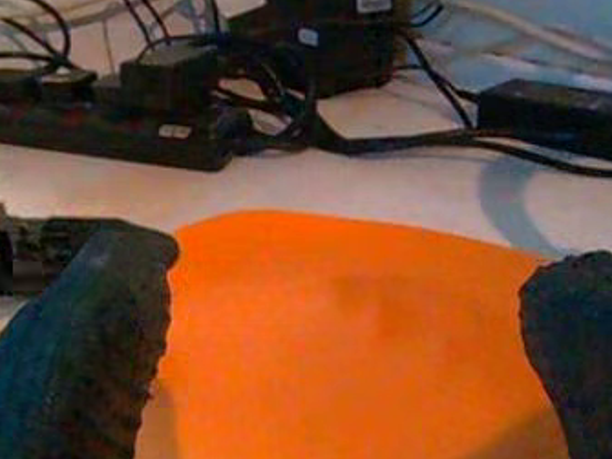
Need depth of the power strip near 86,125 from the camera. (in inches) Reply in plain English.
About 21.6 in.
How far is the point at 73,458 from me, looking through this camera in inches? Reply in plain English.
It's 2.7 in away.
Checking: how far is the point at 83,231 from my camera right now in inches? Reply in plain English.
It's roughly 12.9 in from the lens.
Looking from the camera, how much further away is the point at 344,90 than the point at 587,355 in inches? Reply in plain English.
By about 22.6 in.
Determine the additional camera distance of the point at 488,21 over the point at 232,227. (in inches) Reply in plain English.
Just about 9.1 in.
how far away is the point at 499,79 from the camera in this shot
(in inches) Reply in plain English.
24.0 in.
